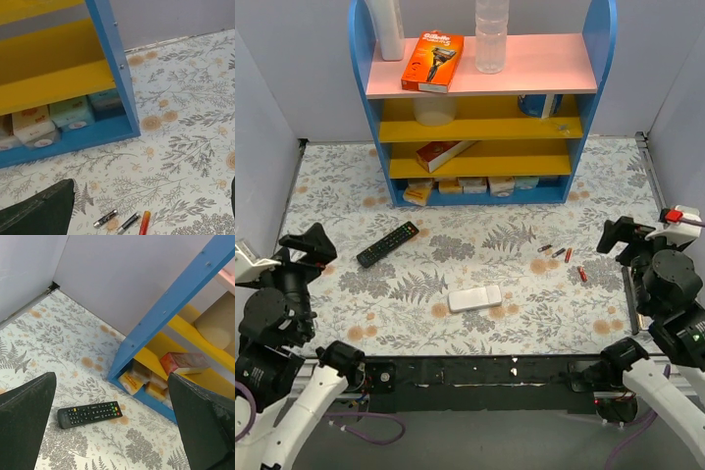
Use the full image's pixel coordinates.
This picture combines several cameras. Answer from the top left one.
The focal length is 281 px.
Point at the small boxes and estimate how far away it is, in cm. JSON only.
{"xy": [33, 125], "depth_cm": 50.3}
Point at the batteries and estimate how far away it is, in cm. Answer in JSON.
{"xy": [144, 225], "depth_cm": 42.9}
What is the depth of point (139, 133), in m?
0.53
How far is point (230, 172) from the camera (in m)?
0.47
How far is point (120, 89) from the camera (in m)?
0.43
